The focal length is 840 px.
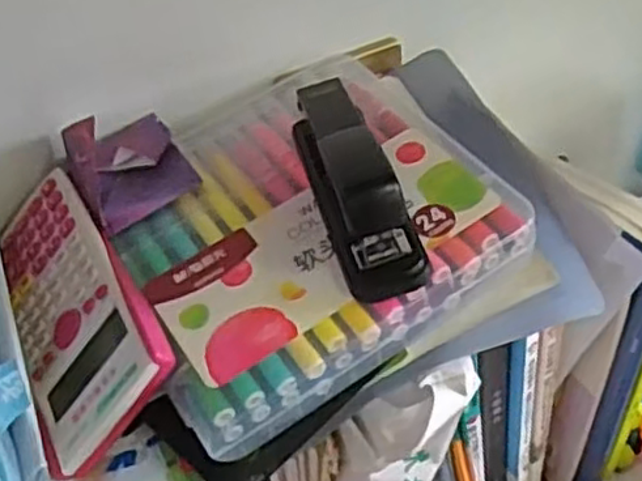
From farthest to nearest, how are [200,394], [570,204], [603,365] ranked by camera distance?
[603,365]
[570,204]
[200,394]

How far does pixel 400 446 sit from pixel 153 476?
0.382ft

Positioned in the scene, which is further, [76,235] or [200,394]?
[76,235]

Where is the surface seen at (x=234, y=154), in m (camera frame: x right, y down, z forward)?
(-0.048, -0.047, 0.467)

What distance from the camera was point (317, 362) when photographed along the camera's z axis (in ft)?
1.225

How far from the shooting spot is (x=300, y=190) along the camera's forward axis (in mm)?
439

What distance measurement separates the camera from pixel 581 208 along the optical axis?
0.470m

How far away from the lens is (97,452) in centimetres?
38.3

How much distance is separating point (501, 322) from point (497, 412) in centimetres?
14.0

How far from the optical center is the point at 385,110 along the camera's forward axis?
1.522 ft

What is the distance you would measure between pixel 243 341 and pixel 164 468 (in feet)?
0.248

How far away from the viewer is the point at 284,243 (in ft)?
1.343

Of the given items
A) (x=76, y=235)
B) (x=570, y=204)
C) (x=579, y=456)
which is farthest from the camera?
(x=579, y=456)

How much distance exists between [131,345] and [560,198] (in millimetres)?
252

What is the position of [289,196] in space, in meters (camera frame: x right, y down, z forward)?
(-0.016, -0.023, 0.438)

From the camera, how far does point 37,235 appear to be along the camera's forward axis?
448mm

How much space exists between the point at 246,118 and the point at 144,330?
0.160 metres

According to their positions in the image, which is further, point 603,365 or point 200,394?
point 603,365

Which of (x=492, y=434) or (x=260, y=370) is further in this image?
(x=492, y=434)

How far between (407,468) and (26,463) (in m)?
0.176

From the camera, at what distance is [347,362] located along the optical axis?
387 millimetres

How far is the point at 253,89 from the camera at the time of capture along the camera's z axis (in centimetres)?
50.5

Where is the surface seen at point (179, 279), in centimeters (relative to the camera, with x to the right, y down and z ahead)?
(-6.8, 1.9, 40.8)
